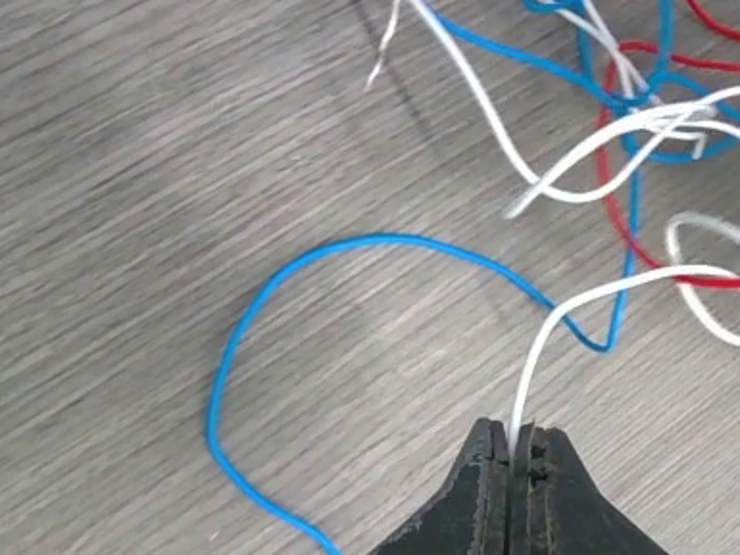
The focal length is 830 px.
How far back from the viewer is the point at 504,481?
4.24 inches

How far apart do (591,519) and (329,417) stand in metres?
0.128

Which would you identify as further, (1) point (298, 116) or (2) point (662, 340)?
(2) point (662, 340)

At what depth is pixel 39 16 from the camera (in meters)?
0.190

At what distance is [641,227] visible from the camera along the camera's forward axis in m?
0.231

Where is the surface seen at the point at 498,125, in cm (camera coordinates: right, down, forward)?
(3.3, -3.9, 21.3)

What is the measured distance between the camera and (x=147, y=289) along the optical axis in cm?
20.1

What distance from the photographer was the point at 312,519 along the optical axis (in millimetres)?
217

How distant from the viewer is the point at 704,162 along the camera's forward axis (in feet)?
0.766

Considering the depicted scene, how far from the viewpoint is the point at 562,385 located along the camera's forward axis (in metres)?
0.230

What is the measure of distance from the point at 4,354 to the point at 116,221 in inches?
1.44

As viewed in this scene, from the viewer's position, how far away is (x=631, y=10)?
22.2 centimetres

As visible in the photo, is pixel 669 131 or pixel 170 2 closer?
pixel 170 2

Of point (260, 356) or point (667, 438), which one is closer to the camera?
point (260, 356)

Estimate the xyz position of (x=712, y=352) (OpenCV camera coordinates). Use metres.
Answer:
(0.106, 0.023, 0.243)

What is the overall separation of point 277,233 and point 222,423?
0.048 meters

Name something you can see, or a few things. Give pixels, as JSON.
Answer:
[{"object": "loose blue cable", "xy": [216, 394]}, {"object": "white cable", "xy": [541, 342]}]
